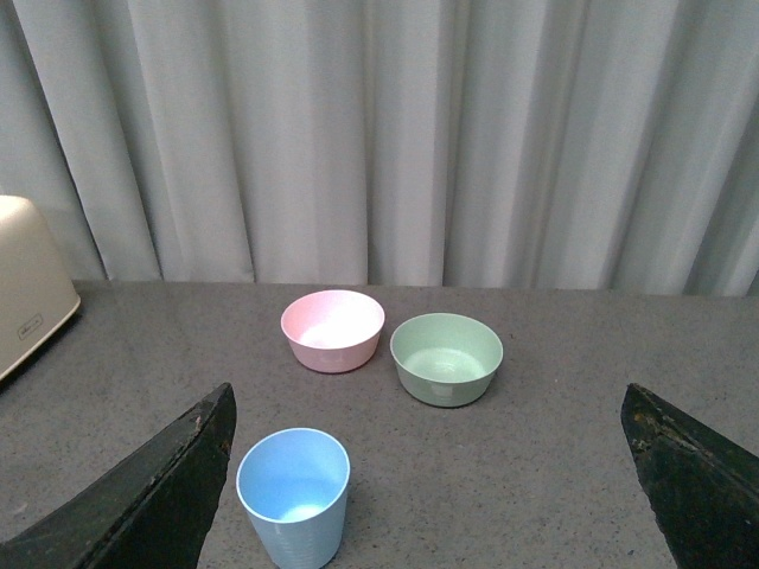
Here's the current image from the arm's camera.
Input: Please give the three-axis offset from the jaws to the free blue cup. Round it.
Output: The arm brings its fingertips to the free blue cup by translating the gripper 0.08m left, 0.24m down and 0.17m forward.
